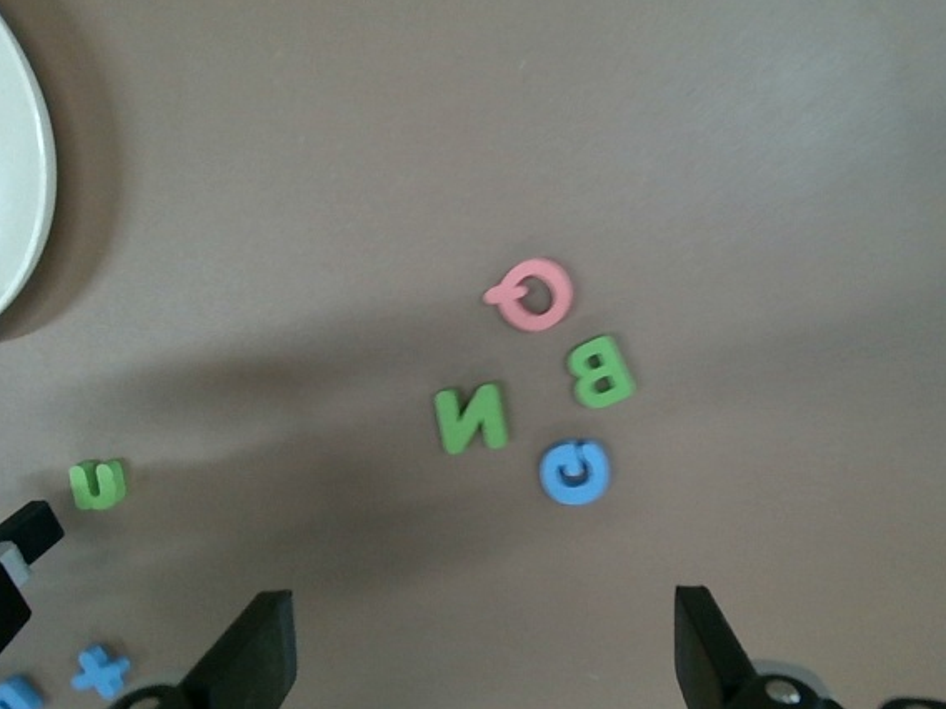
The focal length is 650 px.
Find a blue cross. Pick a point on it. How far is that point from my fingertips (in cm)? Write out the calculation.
Where the fingertips would meet: at (484, 600), depth ≈ 16.4 cm
Blue cross: at (102, 674), depth ≈ 34.6 cm
Ahead = object depth - fingertip depth = 34.6 - 16.4 = 18.2 cm
Right of the fingertips ≈ -21.9 cm
Down from the fingertips ≈ 10.8 cm
Total distance = √(ahead² + right² + down²) = √(18.2² + (-21.9)² + 10.8²) = 30.5 cm
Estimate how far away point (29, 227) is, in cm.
29.6
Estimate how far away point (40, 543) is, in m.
0.317
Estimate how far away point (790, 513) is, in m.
0.312
